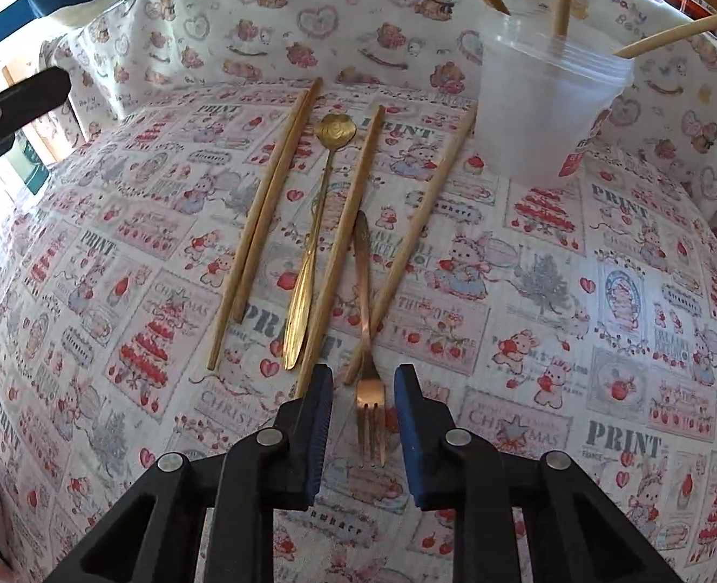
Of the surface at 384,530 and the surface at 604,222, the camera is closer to the surface at 384,530.
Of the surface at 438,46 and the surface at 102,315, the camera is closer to the surface at 102,315.
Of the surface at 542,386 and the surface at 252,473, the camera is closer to the surface at 252,473.
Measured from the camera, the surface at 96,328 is 15.6 cm away.
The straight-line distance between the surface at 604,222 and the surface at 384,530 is 21.5 cm.
